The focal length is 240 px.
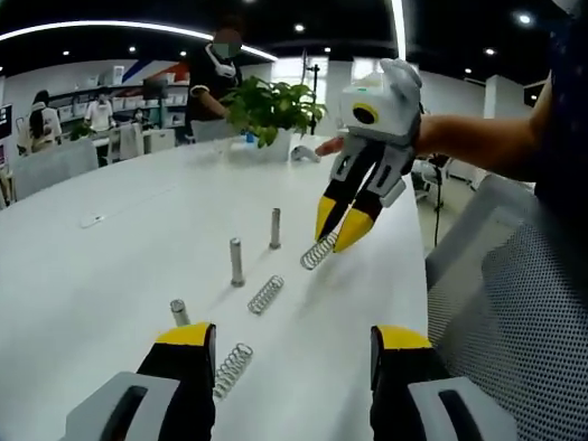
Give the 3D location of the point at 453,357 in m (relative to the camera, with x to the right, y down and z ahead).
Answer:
(0.165, 0.145, 0.176)

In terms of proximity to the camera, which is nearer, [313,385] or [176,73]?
[313,385]

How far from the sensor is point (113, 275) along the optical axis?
9.42 inches

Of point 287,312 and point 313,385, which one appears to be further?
point 287,312

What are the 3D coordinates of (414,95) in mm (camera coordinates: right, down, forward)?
(114, -118, 181)

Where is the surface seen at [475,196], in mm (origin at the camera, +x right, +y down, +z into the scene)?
(259, -34, 266)

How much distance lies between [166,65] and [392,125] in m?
5.130

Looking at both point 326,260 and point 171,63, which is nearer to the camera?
point 326,260

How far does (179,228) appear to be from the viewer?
0.368m

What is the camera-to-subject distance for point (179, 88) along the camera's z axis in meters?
3.627

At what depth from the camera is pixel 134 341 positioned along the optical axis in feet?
0.539

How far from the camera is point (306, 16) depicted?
9.817 feet

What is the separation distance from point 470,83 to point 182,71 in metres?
6.033

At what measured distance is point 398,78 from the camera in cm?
17.3

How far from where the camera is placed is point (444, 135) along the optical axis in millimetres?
239

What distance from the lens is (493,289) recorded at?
175 mm

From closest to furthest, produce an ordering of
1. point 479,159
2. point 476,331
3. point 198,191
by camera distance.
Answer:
point 476,331 < point 479,159 < point 198,191

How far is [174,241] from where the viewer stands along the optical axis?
0.332m

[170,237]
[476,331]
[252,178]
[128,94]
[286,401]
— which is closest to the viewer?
[286,401]

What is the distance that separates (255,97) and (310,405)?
2.723 ft

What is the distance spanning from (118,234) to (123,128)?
8.258ft

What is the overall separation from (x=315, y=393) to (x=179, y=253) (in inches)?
9.87

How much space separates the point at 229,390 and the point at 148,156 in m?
1.119
